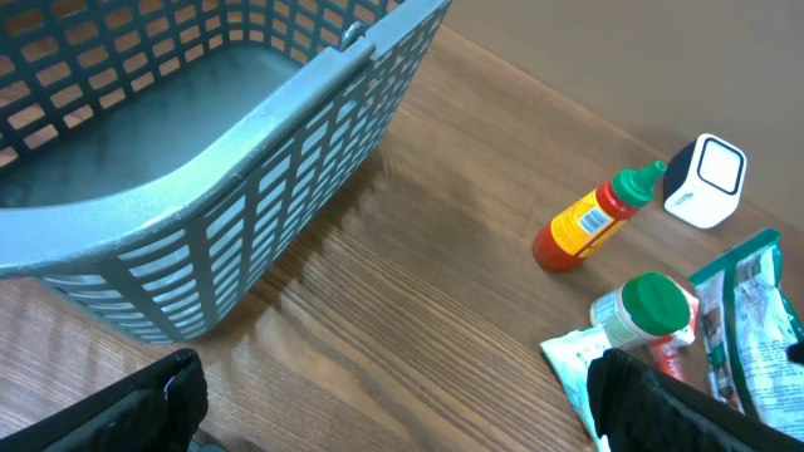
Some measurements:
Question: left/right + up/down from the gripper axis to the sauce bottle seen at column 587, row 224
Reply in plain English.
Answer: The sideways and vertical offset from the gripper's axis to the sauce bottle seen at column 587, row 224 is 19.8 cm right and 11.8 cm down.

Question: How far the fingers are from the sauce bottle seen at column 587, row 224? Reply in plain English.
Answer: Measured from the fingertips, the sauce bottle seen at column 587, row 224 is 39.8 cm away.

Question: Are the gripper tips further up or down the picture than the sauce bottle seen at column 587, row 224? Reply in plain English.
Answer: In the picture, the gripper tips appear further down.

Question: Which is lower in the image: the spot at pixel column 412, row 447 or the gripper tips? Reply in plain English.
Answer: In the image, the spot at pixel column 412, row 447 appears lower than the gripper tips.

